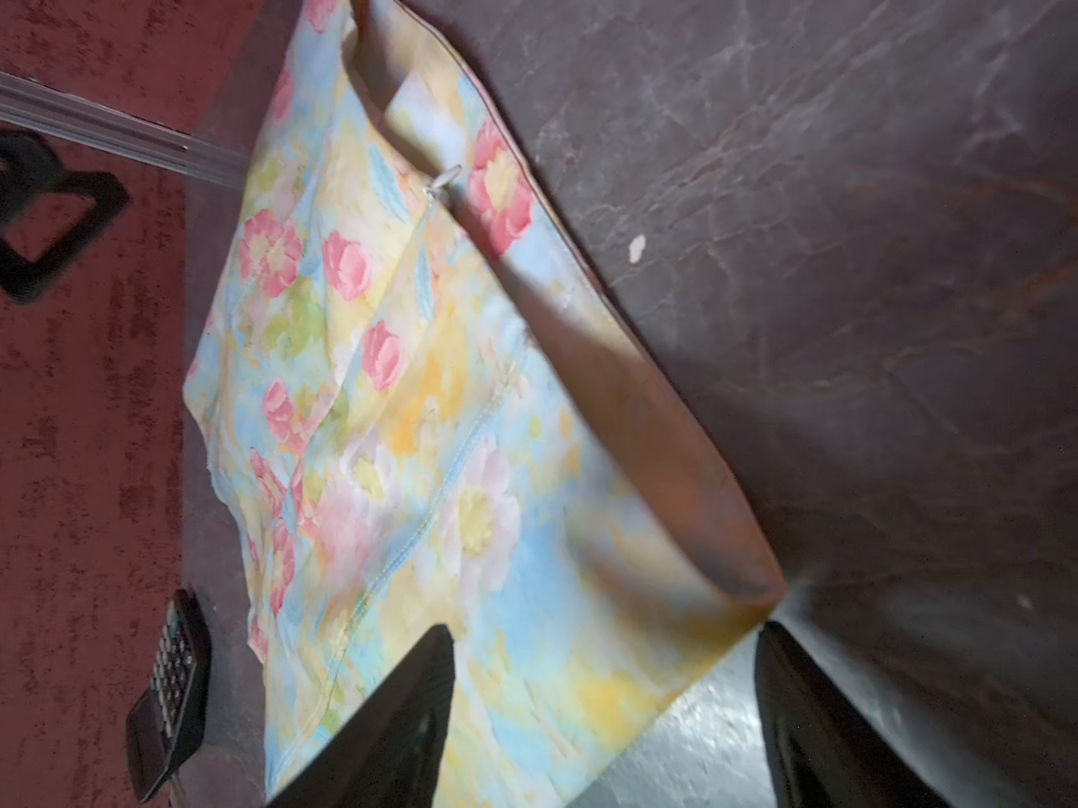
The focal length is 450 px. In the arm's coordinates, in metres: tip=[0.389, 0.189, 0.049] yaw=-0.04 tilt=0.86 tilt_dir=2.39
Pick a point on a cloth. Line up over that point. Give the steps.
Cloth: pixel (468, 469)
Where the gripper would land: (632, 635)
Gap right in the image ~ -0.070 m
Gap up in the image ~ 0.030 m
Image right, in the arm's axes = (cos(yaw), sin(yaw)) = (cos(-0.04), sin(-0.04)) = (0.999, -0.040)
Image up, in the arm's axes = (-sin(yaw), cos(yaw)) = (0.040, 0.999)
Move = gap right * image right + gap up * image up = -0.070 * (0.999, -0.040) + 0.030 * (0.040, 0.999) = (-0.069, 0.033) m
Target = tip + move = (0.389, 0.189) + (-0.069, 0.033) = (0.320, 0.222) m
Distance to move = sqrt((-0.069)**2 + 0.033**2) = 0.076 m
Lined up before moving (within 0.02 m)? 0.076 >= 0.02, so no
